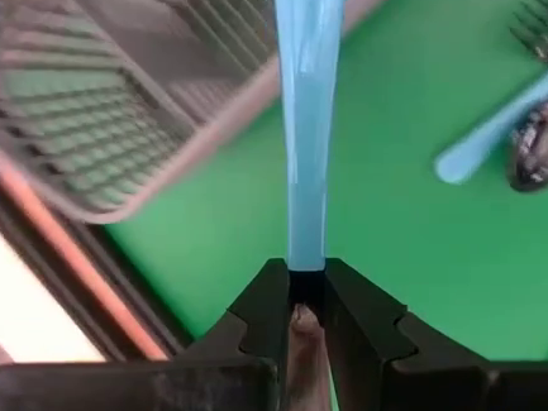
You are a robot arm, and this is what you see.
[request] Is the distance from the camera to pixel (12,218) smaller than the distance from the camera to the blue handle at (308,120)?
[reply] no
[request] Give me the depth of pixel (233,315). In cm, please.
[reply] about 7.3cm
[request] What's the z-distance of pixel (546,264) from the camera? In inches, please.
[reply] about 10.7in
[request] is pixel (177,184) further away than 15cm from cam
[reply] yes
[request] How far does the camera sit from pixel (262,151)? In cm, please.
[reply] about 28.2cm
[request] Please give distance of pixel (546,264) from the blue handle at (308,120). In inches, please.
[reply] about 10.6in
